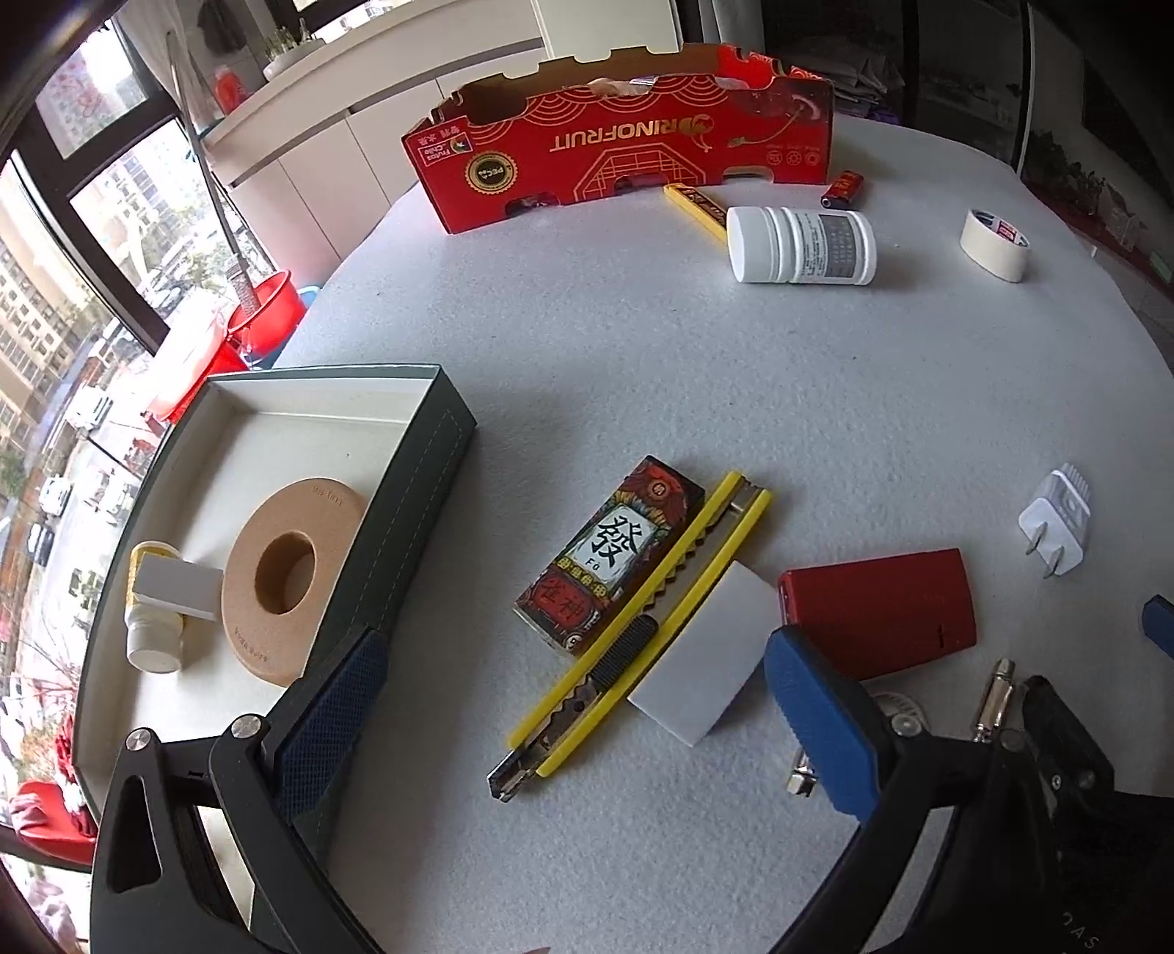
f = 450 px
<question>The gripper's maximum opening is 4 centimetres. Is the small printed box @ (629, 534) narrow enough to go between the fingers? Return JSON.</question>
<answer>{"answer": true}</answer>
<question>In image coordinates, is the red case @ (886, 614) located right or left of the small printed box @ (629, 534)? Return JSON.</question>
<answer>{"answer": "right"}</answer>
<question>Toward the red case @ (886, 614): must the yellow box cutter shift left or right in the frame? Return JSON.</question>
<answer>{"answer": "right"}</answer>
